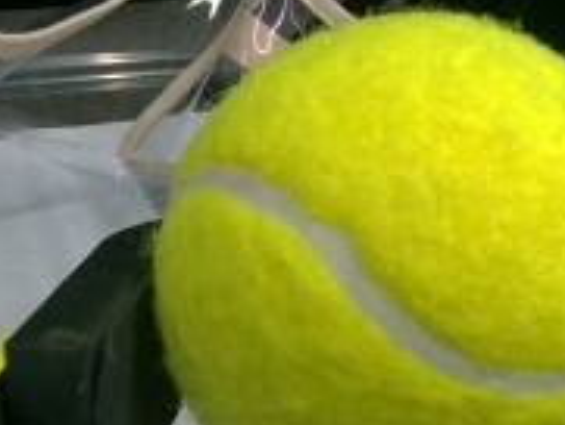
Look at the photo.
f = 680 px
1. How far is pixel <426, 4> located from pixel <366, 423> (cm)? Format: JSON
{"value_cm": 152.8}
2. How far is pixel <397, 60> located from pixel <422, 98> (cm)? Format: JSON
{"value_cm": 0.6}
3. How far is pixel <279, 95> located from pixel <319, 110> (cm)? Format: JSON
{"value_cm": 0.6}
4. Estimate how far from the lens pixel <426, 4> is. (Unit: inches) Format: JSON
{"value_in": 58.3}
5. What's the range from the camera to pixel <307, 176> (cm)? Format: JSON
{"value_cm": 6.5}
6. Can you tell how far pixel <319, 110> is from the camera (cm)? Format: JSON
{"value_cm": 6.7}
